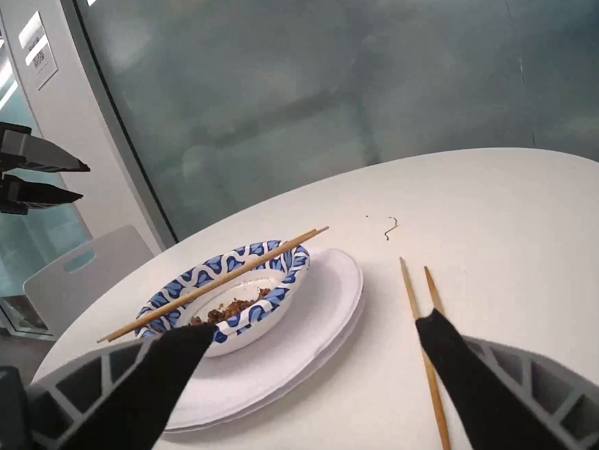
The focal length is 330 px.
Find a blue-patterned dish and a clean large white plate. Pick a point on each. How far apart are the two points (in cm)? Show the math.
Blue-patterned dish: at (246, 329), depth ~ 25.2 cm
Clean large white plate: at (240, 379), depth ~ 25.8 cm
Gap in the image plane ~ 4.3 cm
Depth gap = 25.8 - 25.2 = 0.6 cm
Distance = sqrt(gap in the image plane**2 + depth gap**2) = sqrt(4.3**2 + 0.6**2) = 4.3 cm
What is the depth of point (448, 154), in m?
0.737
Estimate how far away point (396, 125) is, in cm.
92.5
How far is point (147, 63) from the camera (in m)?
1.108
